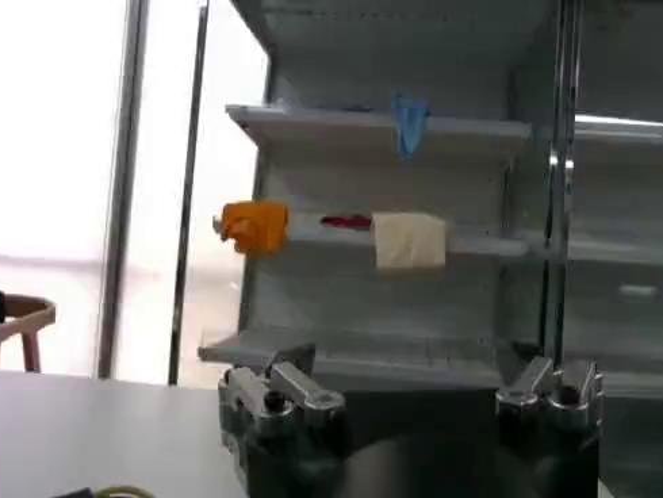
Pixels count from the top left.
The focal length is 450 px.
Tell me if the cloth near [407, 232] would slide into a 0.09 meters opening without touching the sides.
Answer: No
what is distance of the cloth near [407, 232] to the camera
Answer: Around 1.24 meters
